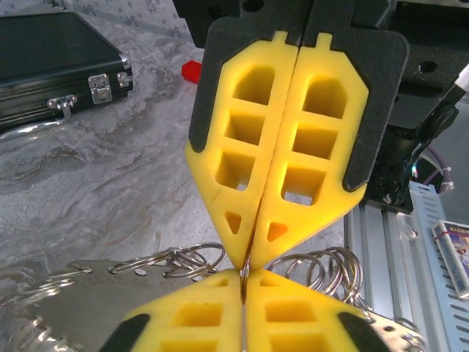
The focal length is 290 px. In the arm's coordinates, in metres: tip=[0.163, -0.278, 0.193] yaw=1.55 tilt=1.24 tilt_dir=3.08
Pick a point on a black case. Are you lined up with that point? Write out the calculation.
Black case: at (61, 69)
Spot straight below the gripper: (242, 284)
Offset right in the picture: about -0.217 m
Offset up in the picture: about 0.307 m
Picture right, in the arm's axes = (cos(yaw), sin(yaw)) = (cos(1.55), sin(1.55)) = (0.021, 1.000)
Picture up, in the arm's axes = (-sin(yaw), cos(yaw)) = (-1.000, 0.021)
Move = offset right * picture right + offset up * picture up = -0.217 * (0.021, 1.000) + 0.307 * (-1.000, 0.021) = (-0.312, -0.211) m
Goal = tip + move = (0.163, -0.278) + (-0.312, -0.211) = (-0.149, -0.489) m
Length of the move = sqrt((-0.312)^2 + (-0.211)^2) = 0.377 m
Lined up (within 0.02 m)? 0.377 >= 0.02, so no
